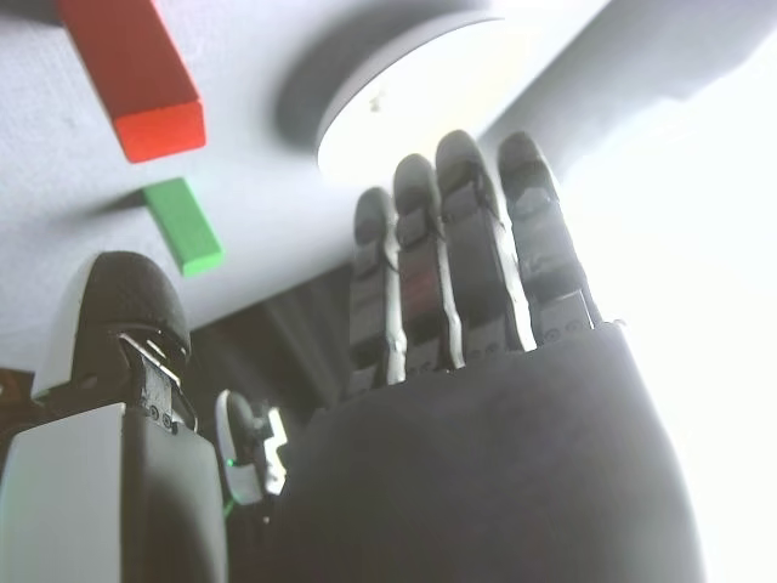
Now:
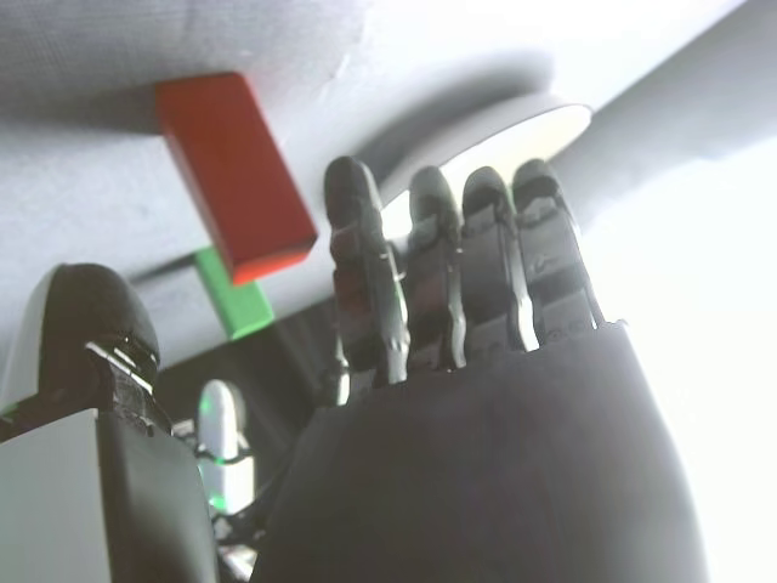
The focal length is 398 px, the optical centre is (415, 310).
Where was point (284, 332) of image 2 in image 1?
[276, 312]
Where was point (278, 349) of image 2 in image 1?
[271, 330]
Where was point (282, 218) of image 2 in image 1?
[159, 78]
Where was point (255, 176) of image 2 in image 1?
[134, 42]
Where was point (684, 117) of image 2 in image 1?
[642, 53]
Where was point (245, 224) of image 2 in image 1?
[122, 82]
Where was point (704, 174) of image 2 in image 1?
[668, 111]
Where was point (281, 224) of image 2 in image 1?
[157, 83]
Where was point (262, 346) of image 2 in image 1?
[253, 325]
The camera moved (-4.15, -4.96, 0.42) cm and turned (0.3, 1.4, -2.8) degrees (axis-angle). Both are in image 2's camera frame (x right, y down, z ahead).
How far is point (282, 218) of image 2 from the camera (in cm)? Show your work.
Same point in image 1: (159, 78)
Lens distortion: small
With the camera's turn undone = (159, 78) rotated by (-0.3, -1.4, 2.8) degrees = (158, 65)
Shift in y = 65 − 218 = -153 px
Pixels from centre = 65 − 310 = -245 px
Depth = (focal length × move down − pixels from centre × move ahead) / shift = (398 × (-4.96) − (-245) × 0.42) / (-153) = (-1974.08 − (-102.9)) / (-153) = -1871.18 / (-153) = 12.2 cm
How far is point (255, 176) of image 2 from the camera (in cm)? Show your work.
Same point in image 1: (134, 42)
Lens distortion: small
With the camera's turn undone = (134, 42) rotated by (-0.3, -1.4, 2.8) degrees = (134, 27)
Shift in y = 27 − 176 = -149 px
Pixels from centre = 27 − 310 = -283 px
Depth = (focal length × move down − pixels from centre × move ahead) / shift = (398 × (-4.96) − (-283) × 0.42) / (-149) = (-1974.08 − (-118.86)) / (-149) = -1855.22 / (-149) = 12.5 cm
